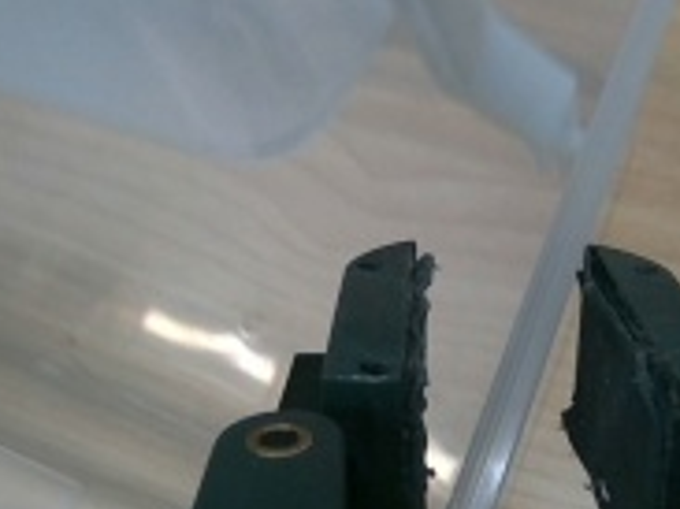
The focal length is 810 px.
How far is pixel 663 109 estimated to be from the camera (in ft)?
0.707

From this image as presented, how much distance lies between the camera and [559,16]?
23.8 cm

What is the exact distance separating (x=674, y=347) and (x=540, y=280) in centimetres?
12.3

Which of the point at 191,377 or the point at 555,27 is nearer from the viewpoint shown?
the point at 191,377

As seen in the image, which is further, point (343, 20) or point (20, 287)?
point (343, 20)

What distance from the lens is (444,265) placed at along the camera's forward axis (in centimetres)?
20.5

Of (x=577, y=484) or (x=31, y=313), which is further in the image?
(x=31, y=313)

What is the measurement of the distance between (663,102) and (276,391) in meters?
0.131

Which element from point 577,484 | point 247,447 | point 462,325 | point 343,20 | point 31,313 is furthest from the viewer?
point 343,20

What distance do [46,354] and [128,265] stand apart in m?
0.030

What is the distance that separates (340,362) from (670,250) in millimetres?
142

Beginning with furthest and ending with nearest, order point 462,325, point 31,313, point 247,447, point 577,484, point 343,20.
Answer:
1. point 343,20
2. point 31,313
3. point 462,325
4. point 577,484
5. point 247,447

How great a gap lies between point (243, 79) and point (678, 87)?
12.4cm

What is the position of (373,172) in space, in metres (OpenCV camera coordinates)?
(0.010, -0.022, 0.223)

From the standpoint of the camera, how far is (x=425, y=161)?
0.726 feet

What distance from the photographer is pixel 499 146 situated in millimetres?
219

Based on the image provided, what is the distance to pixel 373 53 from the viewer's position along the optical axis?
0.799 ft

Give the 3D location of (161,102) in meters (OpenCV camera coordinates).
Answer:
(-0.051, -0.044, 0.243)

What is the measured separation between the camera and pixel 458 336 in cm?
19.6

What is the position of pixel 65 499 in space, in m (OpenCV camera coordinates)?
(-0.063, 0.057, 0.196)

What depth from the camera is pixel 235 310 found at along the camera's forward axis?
210 mm

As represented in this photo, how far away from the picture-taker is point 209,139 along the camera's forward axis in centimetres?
23.9

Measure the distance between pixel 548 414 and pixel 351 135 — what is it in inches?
3.78
